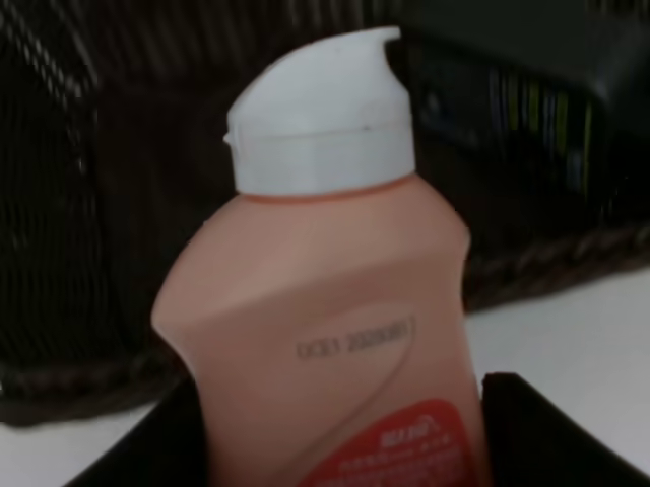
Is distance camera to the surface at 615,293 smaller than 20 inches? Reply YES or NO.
YES
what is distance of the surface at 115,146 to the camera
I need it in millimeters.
~314 millimeters
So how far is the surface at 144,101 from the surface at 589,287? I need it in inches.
~9.4 inches
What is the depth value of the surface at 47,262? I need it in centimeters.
~29.1 centimeters
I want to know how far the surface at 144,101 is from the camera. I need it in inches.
~12.6 inches
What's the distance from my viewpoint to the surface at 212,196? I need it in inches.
~12.1 inches
